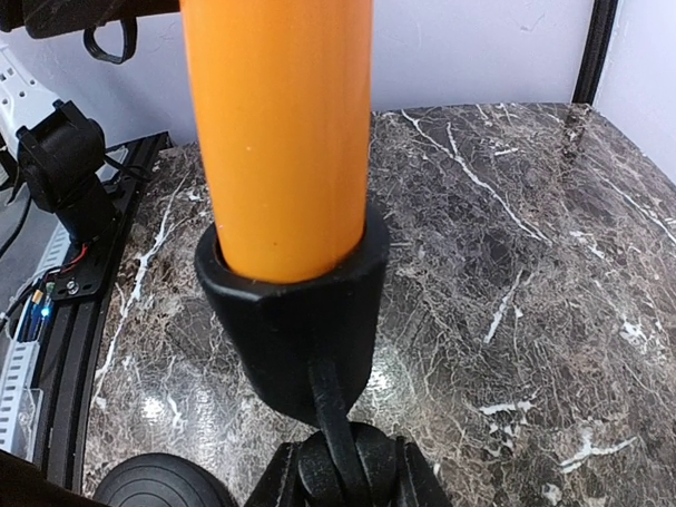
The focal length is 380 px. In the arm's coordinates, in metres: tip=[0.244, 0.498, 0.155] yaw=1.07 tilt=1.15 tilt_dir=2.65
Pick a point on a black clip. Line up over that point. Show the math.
Black clip: at (292, 321)
Where the gripper would land: (347, 460)
Offset right in the image ~ -0.009 m
Offset up in the image ~ 0.017 m
Image right, in the arm's axes = (cos(yaw), sin(yaw)) = (cos(1.07), sin(1.07)) = (0.480, 0.877)
Image up, in the arm's axes = (-sin(yaw), cos(yaw)) = (-0.877, 0.480)
Move = offset right * image right + offset up * image up = -0.009 * (0.480, 0.877) + 0.017 * (-0.877, 0.480) = (-0.019, 0.000) m
Goal = tip + move = (0.244, 0.498) + (-0.019, 0.000) = (0.225, 0.498) m
Length of the move = sqrt((-0.019)**2 + 0.000**2) = 0.019 m
Lined up already (within 0.02 m)? 0.019 < 0.02, so yes
